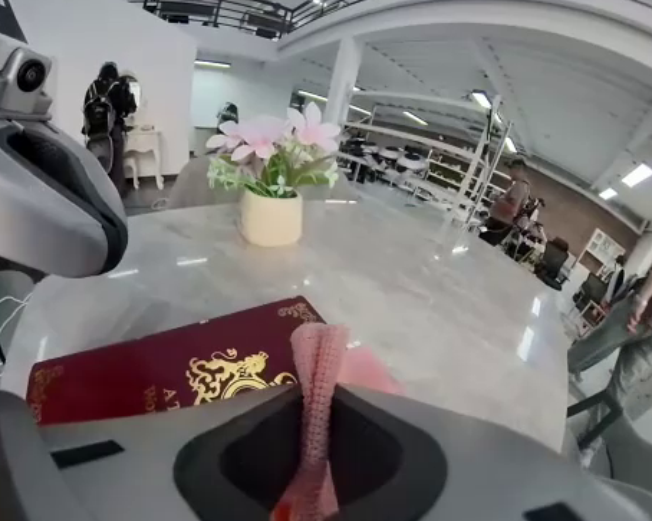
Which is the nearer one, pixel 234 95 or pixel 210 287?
pixel 210 287

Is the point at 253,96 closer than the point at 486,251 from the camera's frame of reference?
No

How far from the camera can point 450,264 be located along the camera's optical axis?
453 mm

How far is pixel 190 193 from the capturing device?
0.578 metres

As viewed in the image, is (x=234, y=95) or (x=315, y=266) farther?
(x=234, y=95)

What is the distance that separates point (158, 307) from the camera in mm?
187

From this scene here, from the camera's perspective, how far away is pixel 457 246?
1.935 feet

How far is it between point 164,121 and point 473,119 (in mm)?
3713

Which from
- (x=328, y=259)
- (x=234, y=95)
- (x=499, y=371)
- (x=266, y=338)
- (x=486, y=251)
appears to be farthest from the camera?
(x=234, y=95)

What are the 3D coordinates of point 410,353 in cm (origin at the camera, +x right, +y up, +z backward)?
(9.3, -10.1, -21.6)

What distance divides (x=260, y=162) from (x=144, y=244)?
0.215 m

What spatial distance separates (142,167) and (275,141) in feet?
10.795

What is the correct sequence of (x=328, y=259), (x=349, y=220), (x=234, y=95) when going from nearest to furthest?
(x=328, y=259)
(x=349, y=220)
(x=234, y=95)

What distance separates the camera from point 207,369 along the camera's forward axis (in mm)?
113

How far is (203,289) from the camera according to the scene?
22.7cm

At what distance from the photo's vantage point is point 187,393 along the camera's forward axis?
0.315 ft

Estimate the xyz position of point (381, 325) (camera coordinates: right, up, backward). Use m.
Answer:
(0.066, -0.076, -0.245)

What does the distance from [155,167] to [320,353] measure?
339.0cm

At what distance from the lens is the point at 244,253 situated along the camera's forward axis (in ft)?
1.000

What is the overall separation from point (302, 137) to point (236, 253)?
7.14 inches

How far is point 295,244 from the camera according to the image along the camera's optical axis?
1.176 ft

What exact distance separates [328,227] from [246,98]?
16.731 feet

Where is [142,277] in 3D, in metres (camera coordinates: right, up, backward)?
(-0.222, -0.018, -0.214)
